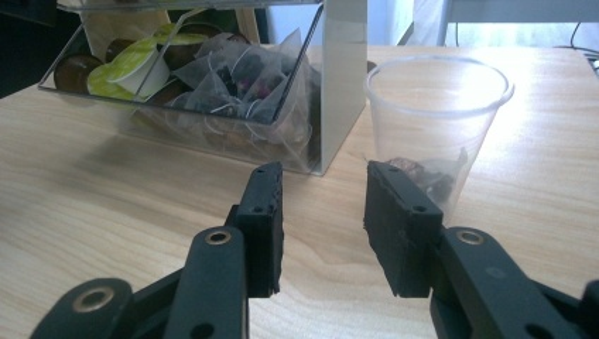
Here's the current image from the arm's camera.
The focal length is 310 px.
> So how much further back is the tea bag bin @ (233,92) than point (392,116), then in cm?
10.6 cm
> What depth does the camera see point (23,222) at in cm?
25.7 cm
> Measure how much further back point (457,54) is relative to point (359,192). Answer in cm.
16.8 cm
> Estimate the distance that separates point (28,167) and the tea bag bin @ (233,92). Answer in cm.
25.2 cm
